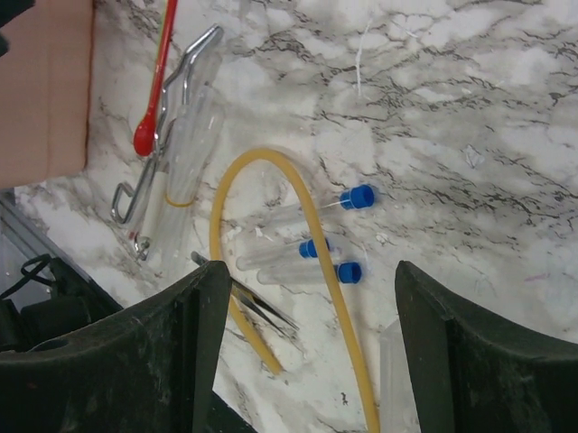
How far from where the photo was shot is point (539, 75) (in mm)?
161

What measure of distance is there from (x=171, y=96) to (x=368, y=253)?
19.5cm

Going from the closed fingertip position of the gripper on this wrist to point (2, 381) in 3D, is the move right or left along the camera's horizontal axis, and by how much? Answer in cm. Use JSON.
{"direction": "left", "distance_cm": 4.3}

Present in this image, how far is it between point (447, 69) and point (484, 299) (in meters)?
0.118

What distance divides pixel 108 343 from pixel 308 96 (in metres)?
0.199

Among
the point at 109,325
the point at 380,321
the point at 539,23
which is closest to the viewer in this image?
the point at 109,325

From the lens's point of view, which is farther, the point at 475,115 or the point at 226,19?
the point at 226,19

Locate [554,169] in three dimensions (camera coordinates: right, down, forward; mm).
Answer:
(118, -21, 163)

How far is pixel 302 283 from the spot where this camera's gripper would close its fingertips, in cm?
12.7

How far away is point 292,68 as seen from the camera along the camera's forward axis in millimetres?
247

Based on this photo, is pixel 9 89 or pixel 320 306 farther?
pixel 9 89

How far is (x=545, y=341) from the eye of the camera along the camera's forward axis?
0.226 feet

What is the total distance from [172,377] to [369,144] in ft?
0.541

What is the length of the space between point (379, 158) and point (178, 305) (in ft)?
0.497

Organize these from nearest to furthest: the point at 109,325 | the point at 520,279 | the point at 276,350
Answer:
the point at 109,325 < the point at 520,279 < the point at 276,350

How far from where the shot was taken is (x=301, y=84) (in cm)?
24.5

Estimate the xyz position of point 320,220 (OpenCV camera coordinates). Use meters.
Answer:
(0.021, 0.003, 0.254)

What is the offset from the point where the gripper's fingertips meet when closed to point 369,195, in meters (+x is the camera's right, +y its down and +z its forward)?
(0.038, -0.032, 0.072)

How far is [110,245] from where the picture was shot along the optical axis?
1.474ft

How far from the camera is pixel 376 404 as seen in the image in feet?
0.818

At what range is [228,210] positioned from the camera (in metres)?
0.311

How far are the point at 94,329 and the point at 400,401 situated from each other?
207mm

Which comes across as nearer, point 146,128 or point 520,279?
point 520,279

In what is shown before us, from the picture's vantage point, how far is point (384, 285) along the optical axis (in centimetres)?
23.0

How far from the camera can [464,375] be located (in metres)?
0.071

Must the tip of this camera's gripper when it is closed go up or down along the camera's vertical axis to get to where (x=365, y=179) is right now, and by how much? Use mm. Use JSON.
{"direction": "up", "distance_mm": 42}

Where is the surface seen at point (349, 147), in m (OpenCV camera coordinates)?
(0.036, -0.041, 0.229)
